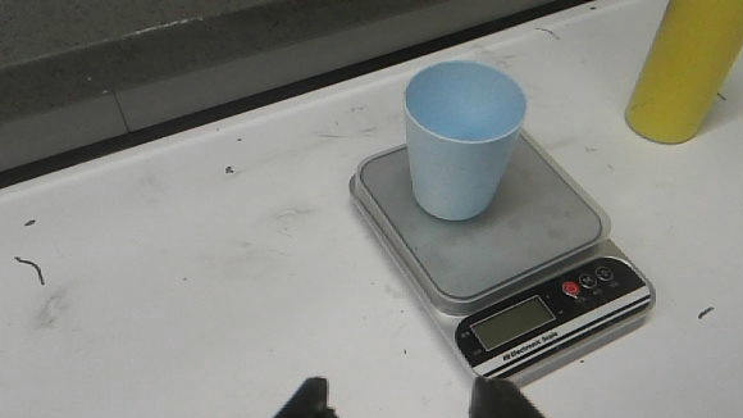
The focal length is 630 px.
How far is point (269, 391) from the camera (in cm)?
39.4
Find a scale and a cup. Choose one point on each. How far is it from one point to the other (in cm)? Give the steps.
Scale: at (525, 285), depth ≈ 42.2 cm
Cup: at (465, 108), depth ≈ 42.2 cm
Difference in the image plane ≈ 12.5 cm
Depth difference = 42.2 - 42.2 = 0.0 cm
Straight-line distance = √(difference in the image plane² + depth difference²) = √(12.5² + 0.0²) = 12.5 cm
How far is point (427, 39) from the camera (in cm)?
61.4
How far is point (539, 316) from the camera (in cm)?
41.2
